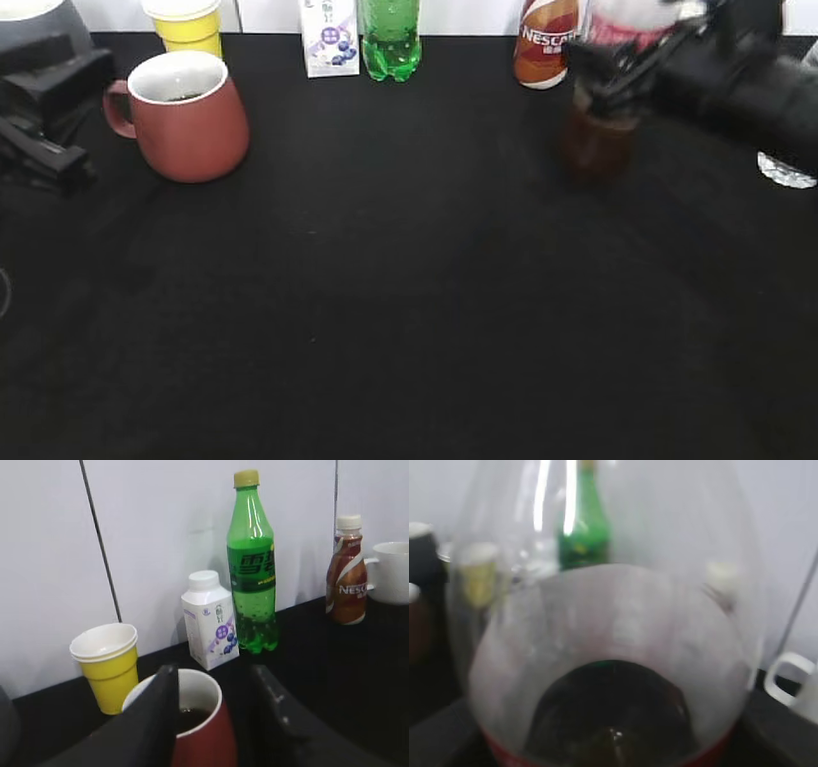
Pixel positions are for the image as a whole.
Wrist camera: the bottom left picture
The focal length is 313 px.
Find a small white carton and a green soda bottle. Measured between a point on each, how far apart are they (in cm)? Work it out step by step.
Small white carton: pixel (210, 621), depth ≈ 39.0 cm
Green soda bottle: pixel (252, 569), depth ≈ 38.5 cm
Gap across the image ≈ 8.1 cm
Depth gap = 39.0 - 38.5 = 0.5 cm
Distance = √(gap across the image² + depth gap²) = √(8.1² + 0.5²) = 8.1 cm
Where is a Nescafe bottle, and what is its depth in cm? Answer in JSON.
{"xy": [345, 572], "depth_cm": 45.2}
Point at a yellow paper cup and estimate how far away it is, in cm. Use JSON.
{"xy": [107, 666], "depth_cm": 32.2}
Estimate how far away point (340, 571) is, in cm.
45.5
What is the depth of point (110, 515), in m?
0.39
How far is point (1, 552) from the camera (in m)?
0.35
